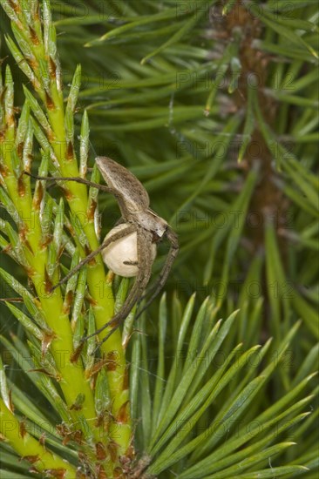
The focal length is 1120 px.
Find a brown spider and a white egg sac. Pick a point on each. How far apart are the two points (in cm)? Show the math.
Brown spider: pixel (131, 226), depth ≈ 14.9 cm
White egg sac: pixel (123, 253), depth ≈ 14.6 cm
Offset in the image plane ≈ 0.4 cm
Depth offset = 14.9 - 14.6 = 0.3 cm
Total distance = √(offset in the image plane² + depth offset²) = √(0.4² + 0.3²) = 0.5 cm
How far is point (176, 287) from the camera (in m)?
0.19
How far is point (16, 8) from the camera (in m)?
0.14
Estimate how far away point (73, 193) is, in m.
0.14
